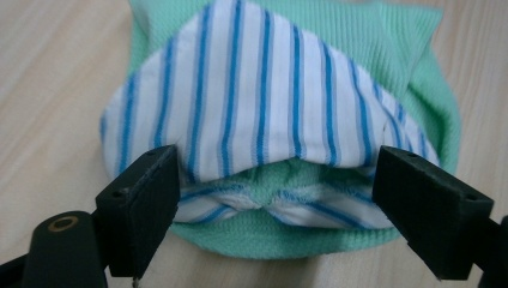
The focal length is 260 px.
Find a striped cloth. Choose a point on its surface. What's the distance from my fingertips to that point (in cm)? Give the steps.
Where the fingertips would meet: pixel (276, 161), depth ≈ 11.4 cm
Striped cloth: pixel (249, 95), depth ≈ 10.0 cm
Ahead = object depth − fingertip depth = 10.0 − 11.4 = -1.4 cm
Right of the fingertips ≈ -1.1 cm
Down from the fingertips ≈ -2.6 cm
Distance = √(ahead² + right² + down²) = √((-1.4)² + (-1.1)² + (-2.6)²) = 3.2 cm
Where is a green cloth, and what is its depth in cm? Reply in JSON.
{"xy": [378, 31], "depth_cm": 13.7}
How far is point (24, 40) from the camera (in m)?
0.145
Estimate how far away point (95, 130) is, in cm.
13.4
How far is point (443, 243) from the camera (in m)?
0.066
